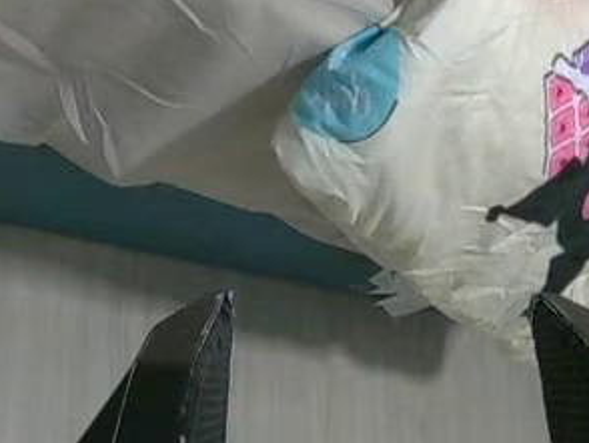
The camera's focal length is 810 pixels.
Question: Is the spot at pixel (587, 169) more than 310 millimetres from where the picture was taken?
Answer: yes

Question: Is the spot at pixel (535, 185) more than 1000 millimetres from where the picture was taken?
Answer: no

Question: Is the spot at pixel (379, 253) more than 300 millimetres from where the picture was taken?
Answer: yes

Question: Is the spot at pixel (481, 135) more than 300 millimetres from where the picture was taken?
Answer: yes

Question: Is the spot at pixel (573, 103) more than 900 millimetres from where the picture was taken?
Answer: no

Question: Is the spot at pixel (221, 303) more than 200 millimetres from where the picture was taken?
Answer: no

